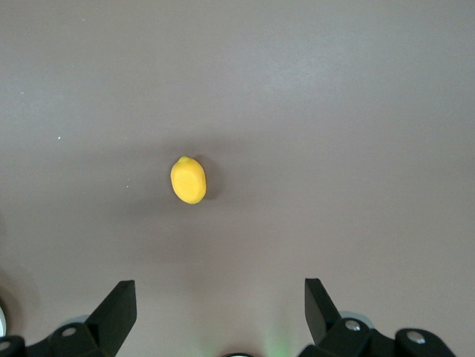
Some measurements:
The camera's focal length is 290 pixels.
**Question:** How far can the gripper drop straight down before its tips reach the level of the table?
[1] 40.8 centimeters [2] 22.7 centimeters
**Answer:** [1]

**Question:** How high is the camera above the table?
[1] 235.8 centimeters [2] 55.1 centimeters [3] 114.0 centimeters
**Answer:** [2]

